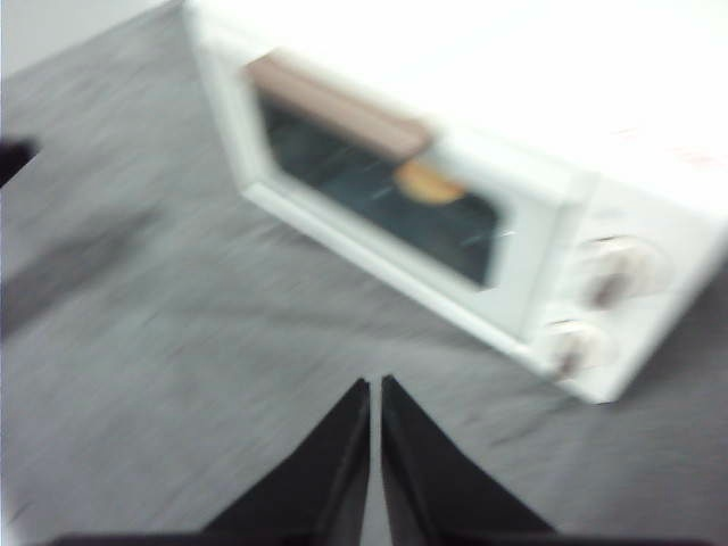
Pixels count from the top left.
Is the camera closer to the spot at (489, 329) than to the spot at (612, 366)? Return a boolean. -> False
What is the depth value of the spot at (640, 307)? A rough figure will do. -> 10 in
In this image, which is closer: the spot at (98, 476) or the spot at (299, 518)? -> The spot at (299, 518)
What is the distance between the camera and the spot at (489, 180)? A rough figure will do. -> 11 in
What's the distance from my viewpoint to the spot at (52, 499)? A rough figure will do. -> 14 in
dist the spot at (489, 329) to the spot at (52, 499)? A rough figure will do. -> 13 in
Determine the distance from the spot at (299, 518) to the spot at (612, 366). A rough figure will do. -> 11 in
